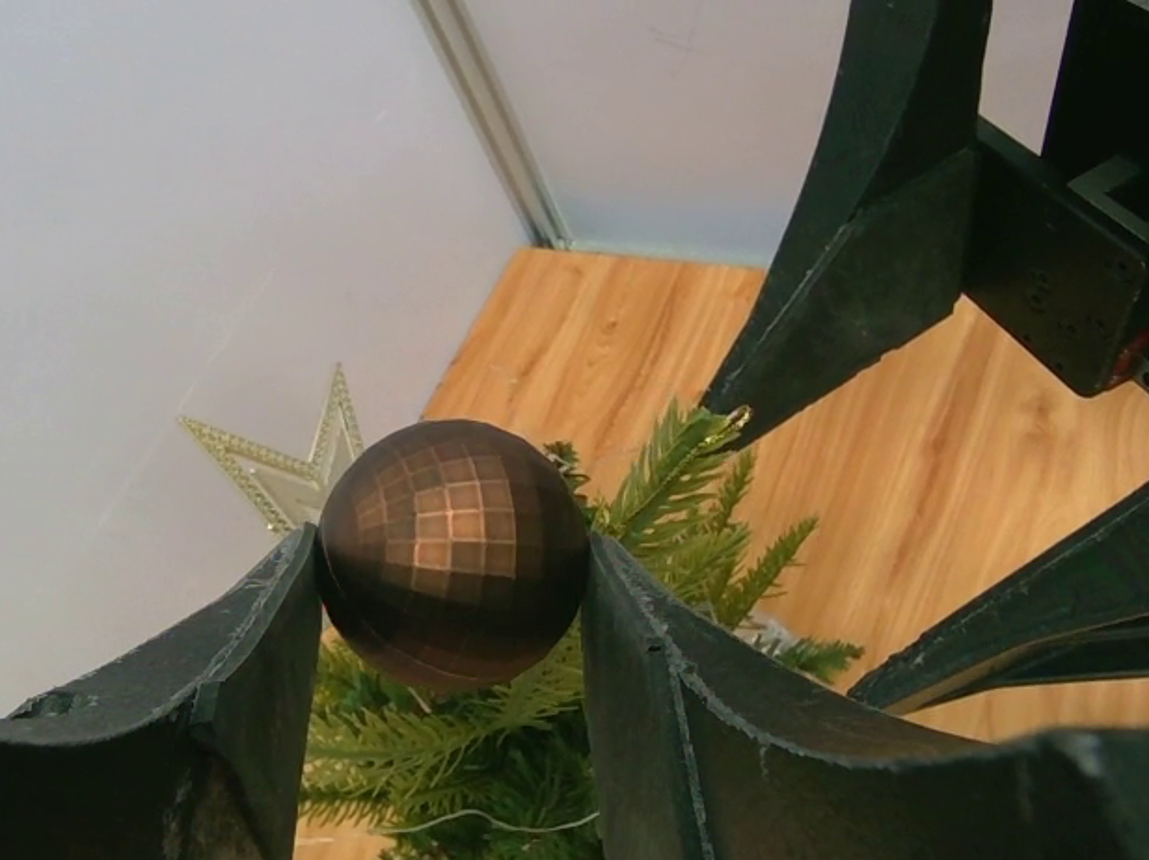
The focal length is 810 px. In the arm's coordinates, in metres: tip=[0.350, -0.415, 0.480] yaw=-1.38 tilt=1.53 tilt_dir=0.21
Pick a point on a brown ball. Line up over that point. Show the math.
Brown ball: at (455, 535)
Spot straight below the gripper: (453, 548)
Error right in the picture ≈ 0.009 m
Error up in the picture ≈ -0.010 m
Picture right, in the arm's axes = (cos(yaw), sin(yaw)) = (cos(-1.38), sin(-1.38)) = (0.190, -0.982)
Picture up, in the arm's axes = (-sin(yaw), cos(yaw)) = (0.982, 0.190)
Move = error right × picture right + error up × picture up = 0.009 × (0.190, -0.982) + (-0.010) × (0.982, 0.190) = (-0.008, -0.011) m
New position = tip + move = (0.350, -0.415) + (-0.008, -0.011) = (0.342, -0.426) m
Length of the move = √((-0.008)² + (-0.011)²) = 0.014 m
Lined up already (within 0.02 m)? 0.014 < 0.02, so yes
